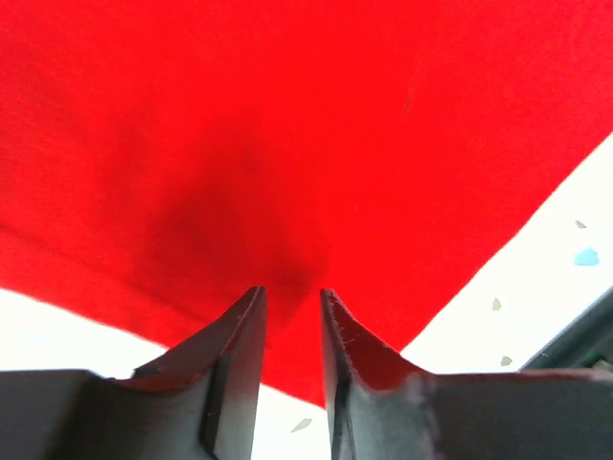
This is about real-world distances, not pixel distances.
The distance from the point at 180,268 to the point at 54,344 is 0.07 m.
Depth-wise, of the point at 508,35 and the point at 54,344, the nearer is the point at 508,35.
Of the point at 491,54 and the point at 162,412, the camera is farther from the point at 491,54.
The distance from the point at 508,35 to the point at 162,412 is 0.16 m.
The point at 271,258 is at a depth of 0.16 m.
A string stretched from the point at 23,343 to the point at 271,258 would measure 0.12 m.
